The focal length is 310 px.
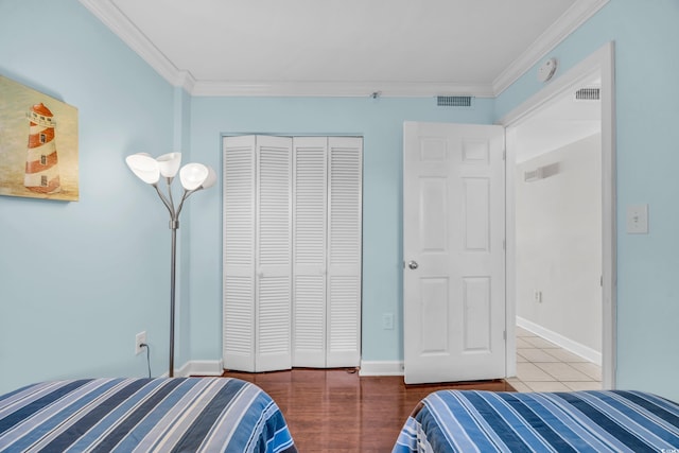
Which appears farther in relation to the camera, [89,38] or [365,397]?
[365,397]

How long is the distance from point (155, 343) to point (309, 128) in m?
2.05

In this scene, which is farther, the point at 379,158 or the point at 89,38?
the point at 379,158

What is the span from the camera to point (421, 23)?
6.22ft

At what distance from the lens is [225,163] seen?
2717mm

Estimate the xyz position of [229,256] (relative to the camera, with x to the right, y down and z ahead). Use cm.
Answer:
(-96, 26, 271)

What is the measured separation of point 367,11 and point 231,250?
2.04 meters

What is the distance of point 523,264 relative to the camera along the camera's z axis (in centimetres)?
429

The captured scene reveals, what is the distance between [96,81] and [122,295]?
1245 millimetres

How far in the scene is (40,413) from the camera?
945 millimetres

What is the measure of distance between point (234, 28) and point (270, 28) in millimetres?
218

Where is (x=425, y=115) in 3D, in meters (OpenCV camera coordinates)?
(0.76, -0.98, 2.72)

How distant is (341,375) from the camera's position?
2.63 meters

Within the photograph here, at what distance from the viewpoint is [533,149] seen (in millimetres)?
3912

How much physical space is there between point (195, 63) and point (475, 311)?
2.94 m

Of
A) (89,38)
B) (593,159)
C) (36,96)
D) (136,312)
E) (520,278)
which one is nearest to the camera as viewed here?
(36,96)

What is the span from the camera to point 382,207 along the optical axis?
2695mm

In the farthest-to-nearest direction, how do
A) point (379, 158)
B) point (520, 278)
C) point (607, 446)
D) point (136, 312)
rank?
1. point (520, 278)
2. point (379, 158)
3. point (136, 312)
4. point (607, 446)

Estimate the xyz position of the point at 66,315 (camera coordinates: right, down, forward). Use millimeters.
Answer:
(-1346, 439, 1528)

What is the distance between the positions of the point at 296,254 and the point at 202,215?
2.87 feet

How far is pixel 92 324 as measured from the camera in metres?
1.69

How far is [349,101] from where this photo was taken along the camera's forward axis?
269 cm
